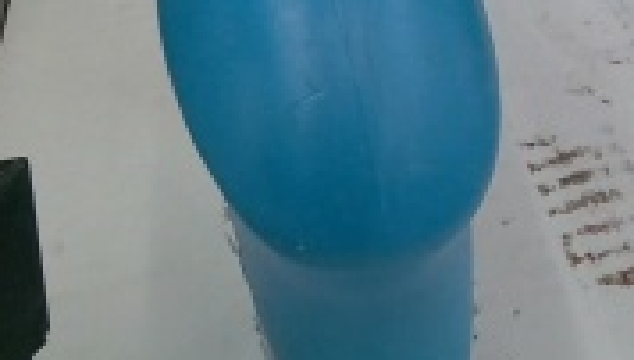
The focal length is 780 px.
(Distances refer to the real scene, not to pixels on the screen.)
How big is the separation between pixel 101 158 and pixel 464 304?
0.690 feet

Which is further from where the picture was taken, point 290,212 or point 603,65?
point 603,65

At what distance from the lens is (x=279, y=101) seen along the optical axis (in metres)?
0.107

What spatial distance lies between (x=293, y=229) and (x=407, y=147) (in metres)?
0.020

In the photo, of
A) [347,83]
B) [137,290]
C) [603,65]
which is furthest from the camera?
[603,65]

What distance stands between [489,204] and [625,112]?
0.075 meters

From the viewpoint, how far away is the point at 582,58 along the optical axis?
335 mm

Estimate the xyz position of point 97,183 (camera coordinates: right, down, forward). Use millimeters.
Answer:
(-88, 1, 316)

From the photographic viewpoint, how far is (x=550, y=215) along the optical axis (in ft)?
0.932

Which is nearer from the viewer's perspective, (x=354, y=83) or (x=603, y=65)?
(x=354, y=83)

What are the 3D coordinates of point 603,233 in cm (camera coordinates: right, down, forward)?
(10.3, 1.9, 27.7)

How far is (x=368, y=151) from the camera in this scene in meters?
0.106

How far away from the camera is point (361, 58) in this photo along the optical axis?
0.106 metres

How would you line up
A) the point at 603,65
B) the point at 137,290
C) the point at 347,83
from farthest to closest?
the point at 603,65, the point at 137,290, the point at 347,83

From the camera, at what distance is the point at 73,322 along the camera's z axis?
0.276 meters

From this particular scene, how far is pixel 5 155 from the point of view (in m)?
0.333

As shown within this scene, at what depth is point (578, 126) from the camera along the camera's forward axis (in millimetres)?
310

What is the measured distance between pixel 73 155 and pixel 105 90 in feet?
0.125

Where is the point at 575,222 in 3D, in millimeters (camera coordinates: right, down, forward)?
(95, 15, 281)

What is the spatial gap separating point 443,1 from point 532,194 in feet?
0.634

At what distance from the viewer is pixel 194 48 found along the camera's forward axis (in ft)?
0.375

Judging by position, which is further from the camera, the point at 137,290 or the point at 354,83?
the point at 137,290

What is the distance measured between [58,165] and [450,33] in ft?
0.819
